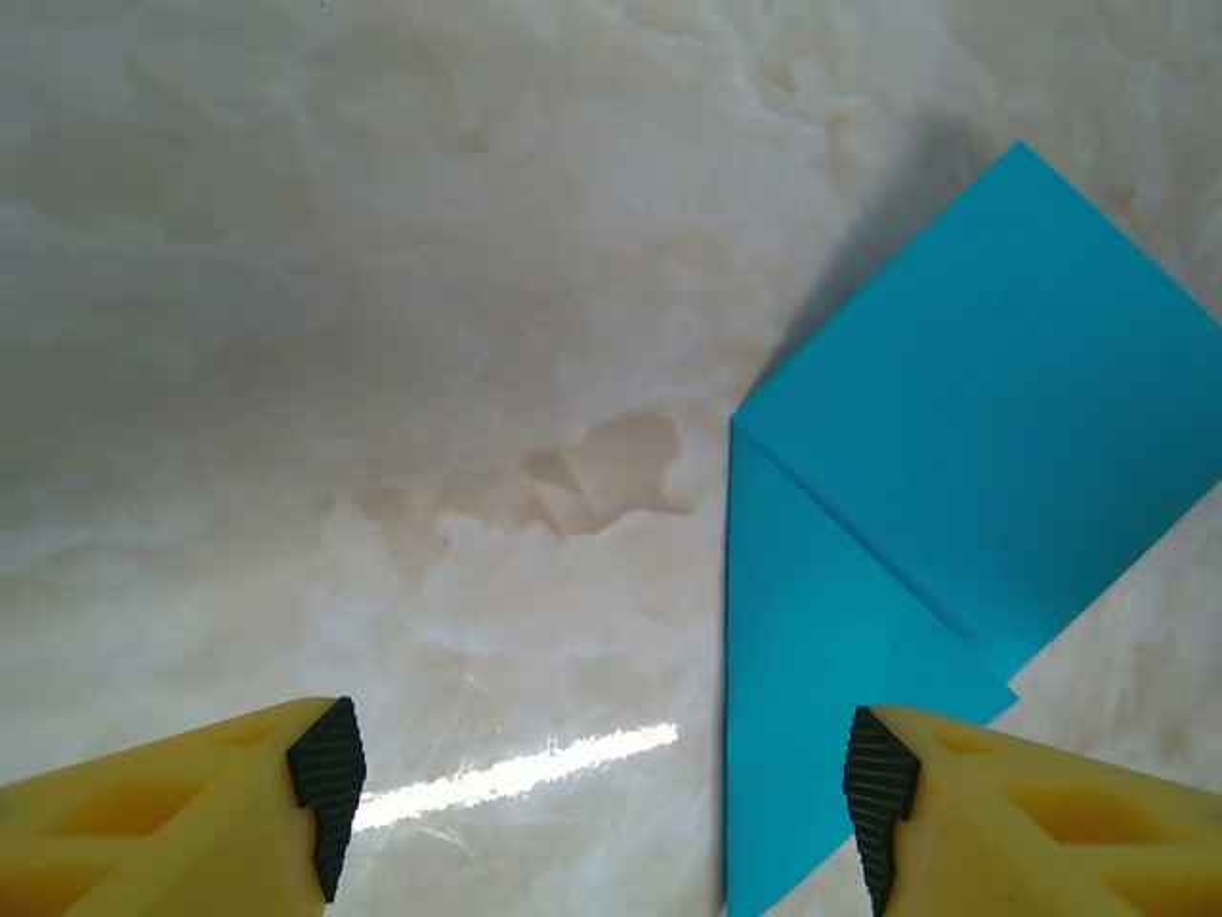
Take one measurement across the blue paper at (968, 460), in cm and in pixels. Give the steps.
Actual span ≈ 15.0 cm
Endpoints: (728, 701), (1158, 270)
Span in pixels = √((1158 - 728)² + (701 - 270)²) = 609 px
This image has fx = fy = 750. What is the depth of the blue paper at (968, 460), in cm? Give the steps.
Distance = focal length × actual span / span in pixels = 750 × 15.0 / 609 = 18.5 cm
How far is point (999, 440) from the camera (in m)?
0.186
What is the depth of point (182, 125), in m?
0.132
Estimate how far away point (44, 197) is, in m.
0.124
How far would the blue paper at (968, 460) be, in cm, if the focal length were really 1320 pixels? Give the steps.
Distance = focal length × actual span / span in pixels = 1320 × 15.0 / 609 = 32.5 cm
